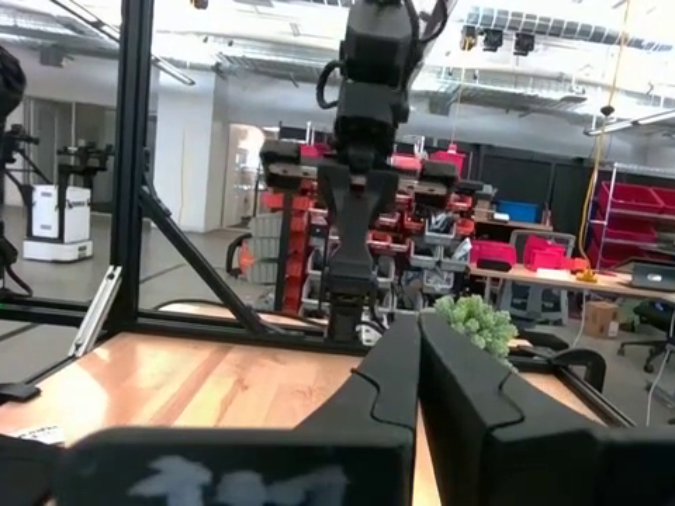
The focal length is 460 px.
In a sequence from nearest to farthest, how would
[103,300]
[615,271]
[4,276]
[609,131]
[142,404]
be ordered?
[142,404] → [103,300] → [4,276] → [615,271] → [609,131]

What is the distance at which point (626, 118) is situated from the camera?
4.375m

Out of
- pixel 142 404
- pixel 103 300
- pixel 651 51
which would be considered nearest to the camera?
pixel 142 404

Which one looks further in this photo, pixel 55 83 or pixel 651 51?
pixel 55 83

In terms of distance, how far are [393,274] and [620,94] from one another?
364.2 cm

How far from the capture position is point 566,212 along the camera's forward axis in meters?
3.774

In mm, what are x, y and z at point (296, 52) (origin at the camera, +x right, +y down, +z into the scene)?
(-409, -2016, 4604)

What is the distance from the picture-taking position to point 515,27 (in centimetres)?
336.0

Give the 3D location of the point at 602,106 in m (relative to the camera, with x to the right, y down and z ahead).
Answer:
(2.692, -1.491, 4.395)

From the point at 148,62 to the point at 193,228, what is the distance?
448.4 centimetres

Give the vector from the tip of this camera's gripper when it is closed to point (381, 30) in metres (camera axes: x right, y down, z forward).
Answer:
(0.021, -0.215, 0.288)

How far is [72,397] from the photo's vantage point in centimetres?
53.1

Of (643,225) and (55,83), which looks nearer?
(643,225)

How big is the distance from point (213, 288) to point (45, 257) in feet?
12.602

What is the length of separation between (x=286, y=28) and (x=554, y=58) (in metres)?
2.517

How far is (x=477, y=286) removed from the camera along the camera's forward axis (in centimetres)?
276.7

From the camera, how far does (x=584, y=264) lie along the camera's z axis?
240.1 centimetres

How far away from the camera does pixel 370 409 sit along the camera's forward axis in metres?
0.060

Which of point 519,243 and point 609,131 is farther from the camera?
point 609,131

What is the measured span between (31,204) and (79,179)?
0.399 meters

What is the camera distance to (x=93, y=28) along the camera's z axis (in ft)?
14.493

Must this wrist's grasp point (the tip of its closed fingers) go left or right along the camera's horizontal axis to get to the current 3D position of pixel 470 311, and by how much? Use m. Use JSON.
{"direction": "right", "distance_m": 0.151}

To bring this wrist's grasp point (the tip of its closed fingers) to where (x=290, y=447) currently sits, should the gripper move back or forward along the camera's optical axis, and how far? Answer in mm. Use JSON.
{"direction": "back", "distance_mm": 74}

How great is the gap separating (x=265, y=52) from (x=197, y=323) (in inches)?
175.60

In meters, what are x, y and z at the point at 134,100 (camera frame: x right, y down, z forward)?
(-0.301, -0.227, 0.697)

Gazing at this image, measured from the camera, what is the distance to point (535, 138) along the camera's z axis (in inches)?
177.39

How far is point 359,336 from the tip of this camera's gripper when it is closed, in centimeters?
66.1
